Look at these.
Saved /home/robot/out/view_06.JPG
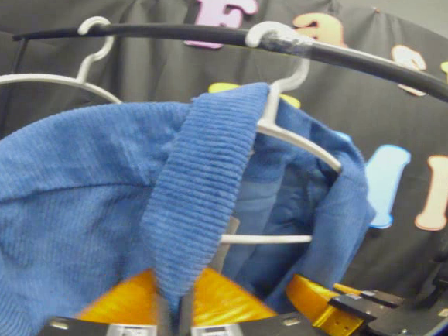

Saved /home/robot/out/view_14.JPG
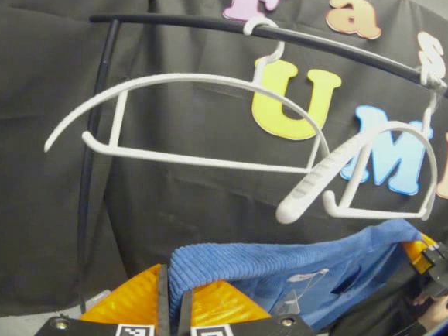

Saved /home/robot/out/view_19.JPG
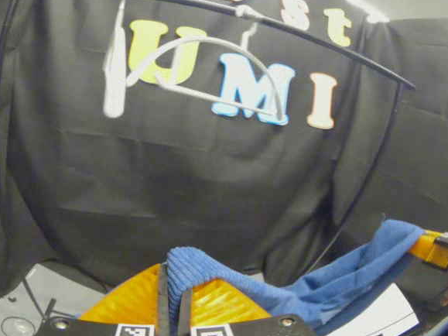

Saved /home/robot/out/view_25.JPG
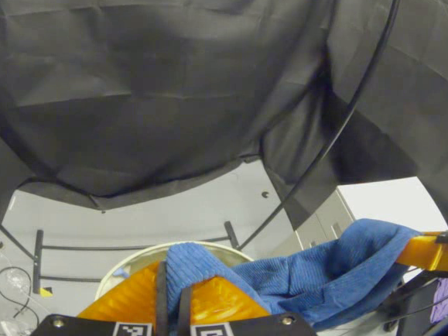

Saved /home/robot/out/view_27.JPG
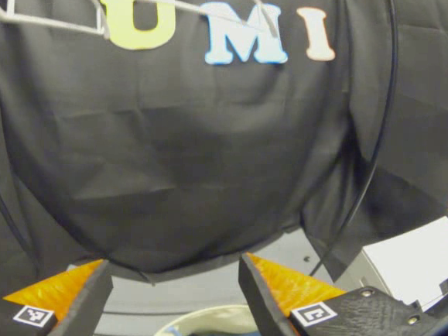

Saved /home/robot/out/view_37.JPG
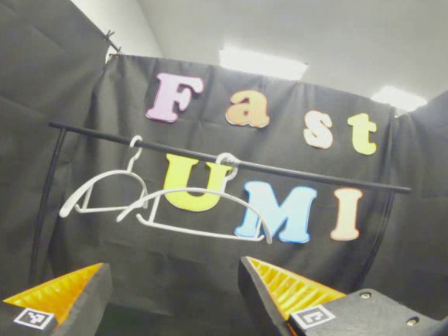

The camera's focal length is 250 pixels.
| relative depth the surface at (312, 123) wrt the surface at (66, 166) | 20.0 centimetres |
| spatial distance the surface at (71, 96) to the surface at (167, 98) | 55.7 centimetres |
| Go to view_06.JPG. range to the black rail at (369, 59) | 15.5 centimetres |
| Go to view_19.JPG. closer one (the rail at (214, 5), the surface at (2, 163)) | the rail at (214, 5) |
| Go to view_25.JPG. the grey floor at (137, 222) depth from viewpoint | 104.1 centimetres |
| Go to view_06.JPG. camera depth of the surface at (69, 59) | 76.8 centimetres |
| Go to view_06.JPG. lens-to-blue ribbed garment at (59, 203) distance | 12.8 centimetres |
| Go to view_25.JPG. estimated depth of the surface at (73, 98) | 70.8 centimetres |
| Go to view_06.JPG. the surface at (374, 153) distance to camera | 70.9 centimetres |
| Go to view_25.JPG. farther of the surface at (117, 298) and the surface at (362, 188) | the surface at (362, 188) |
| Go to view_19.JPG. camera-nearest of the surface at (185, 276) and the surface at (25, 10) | the surface at (185, 276) |
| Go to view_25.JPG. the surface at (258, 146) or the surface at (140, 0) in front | the surface at (140, 0) |
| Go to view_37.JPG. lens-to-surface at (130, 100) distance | 130.7 centimetres |
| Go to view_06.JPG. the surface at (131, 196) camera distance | 15.5 centimetres |
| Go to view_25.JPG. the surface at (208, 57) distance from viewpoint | 82.4 centimetres |
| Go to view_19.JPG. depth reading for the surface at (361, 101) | 117.7 centimetres |
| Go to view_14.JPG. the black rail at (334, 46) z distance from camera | 22.7 centimetres |
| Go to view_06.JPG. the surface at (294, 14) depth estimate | 82.2 centimetres |
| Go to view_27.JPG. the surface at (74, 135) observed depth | 81.2 centimetres |
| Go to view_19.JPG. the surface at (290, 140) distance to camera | 115.7 centimetres |
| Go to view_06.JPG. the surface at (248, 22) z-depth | 86.7 centimetres |
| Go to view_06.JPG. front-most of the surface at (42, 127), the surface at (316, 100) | the surface at (42, 127) |
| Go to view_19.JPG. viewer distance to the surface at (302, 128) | 115.9 centimetres |
